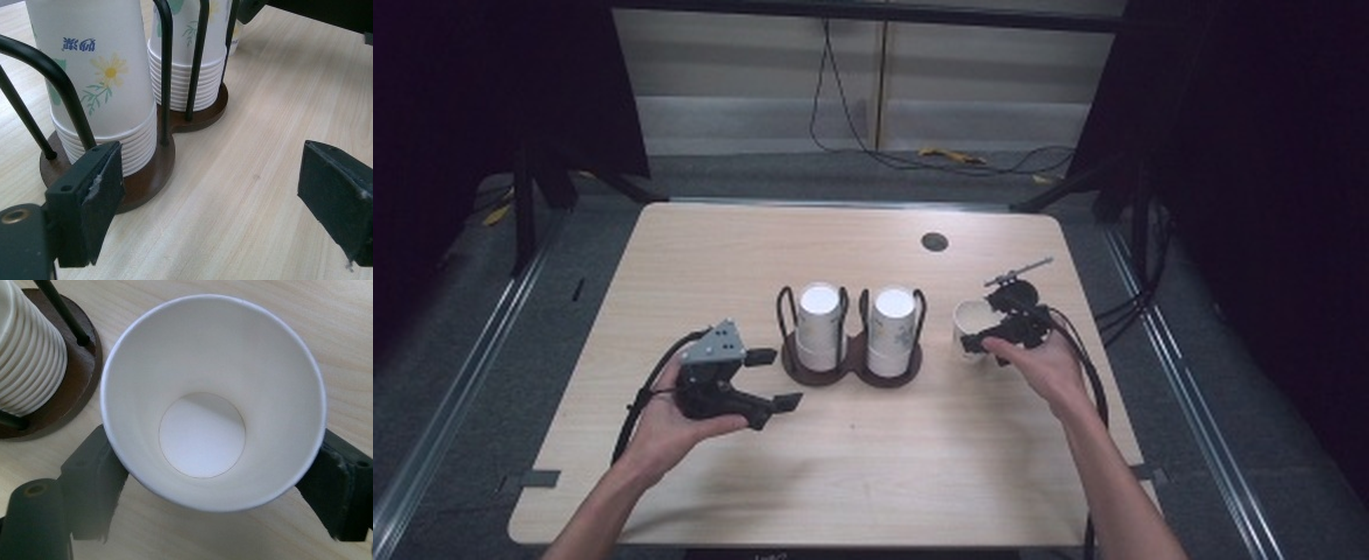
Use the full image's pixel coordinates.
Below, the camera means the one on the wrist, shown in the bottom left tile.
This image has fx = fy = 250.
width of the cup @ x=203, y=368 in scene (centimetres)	6.2
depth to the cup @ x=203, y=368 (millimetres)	104
